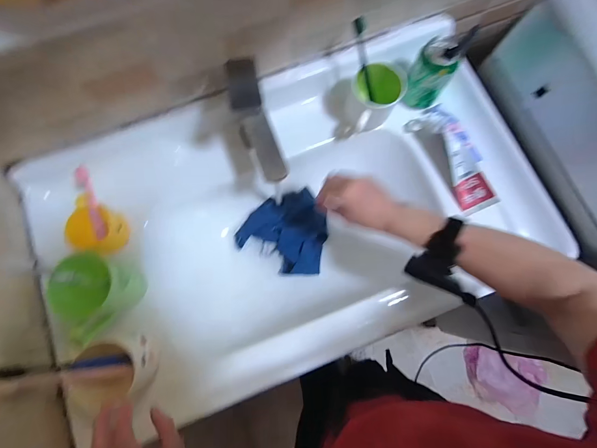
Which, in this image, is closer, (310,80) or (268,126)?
(268,126)

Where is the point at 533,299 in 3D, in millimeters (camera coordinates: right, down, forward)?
(244, 78, 329)

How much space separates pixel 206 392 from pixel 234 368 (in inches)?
2.06

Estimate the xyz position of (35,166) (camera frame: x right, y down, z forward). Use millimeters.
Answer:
(-417, -91, 475)

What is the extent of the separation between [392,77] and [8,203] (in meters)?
0.62

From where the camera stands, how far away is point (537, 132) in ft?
1.64

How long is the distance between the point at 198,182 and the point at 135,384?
331 mm

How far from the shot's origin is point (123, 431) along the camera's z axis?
0.33 m

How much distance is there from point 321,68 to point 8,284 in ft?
1.88

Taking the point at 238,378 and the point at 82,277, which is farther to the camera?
the point at 238,378

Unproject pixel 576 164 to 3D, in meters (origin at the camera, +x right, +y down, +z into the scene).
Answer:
(0.412, -0.089, 0.466)

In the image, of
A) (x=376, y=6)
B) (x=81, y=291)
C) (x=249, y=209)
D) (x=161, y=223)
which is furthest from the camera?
(x=249, y=209)

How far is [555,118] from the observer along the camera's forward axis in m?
0.47

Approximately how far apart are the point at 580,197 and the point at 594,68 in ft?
0.59

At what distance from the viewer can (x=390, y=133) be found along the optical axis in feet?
1.90

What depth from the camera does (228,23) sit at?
0.38m

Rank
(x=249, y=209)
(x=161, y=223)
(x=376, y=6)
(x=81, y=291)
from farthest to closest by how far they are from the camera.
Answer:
(x=249, y=209) → (x=161, y=223) → (x=376, y=6) → (x=81, y=291)

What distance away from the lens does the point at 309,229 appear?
60.4cm

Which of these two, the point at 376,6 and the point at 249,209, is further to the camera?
the point at 249,209

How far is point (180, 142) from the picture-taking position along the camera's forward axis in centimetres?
53.3

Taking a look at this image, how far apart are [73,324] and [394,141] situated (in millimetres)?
580

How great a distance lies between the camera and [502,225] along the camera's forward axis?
0.54 metres

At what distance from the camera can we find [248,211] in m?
0.62
